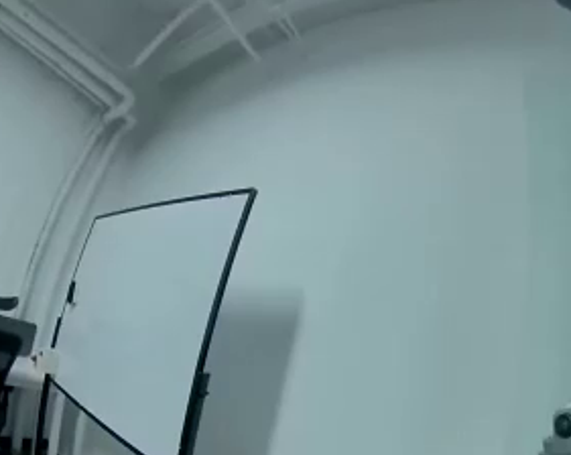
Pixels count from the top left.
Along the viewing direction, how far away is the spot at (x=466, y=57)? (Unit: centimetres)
138.7 centimetres

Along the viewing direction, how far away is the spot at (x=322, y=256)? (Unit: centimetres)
120.2 centimetres

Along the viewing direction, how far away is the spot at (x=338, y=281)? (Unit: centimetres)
110.6 centimetres

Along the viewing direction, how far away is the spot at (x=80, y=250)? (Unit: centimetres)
255.9 centimetres

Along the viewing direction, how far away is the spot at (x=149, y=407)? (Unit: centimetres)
86.3 centimetres

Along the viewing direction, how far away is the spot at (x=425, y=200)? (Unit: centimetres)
107.9 centimetres

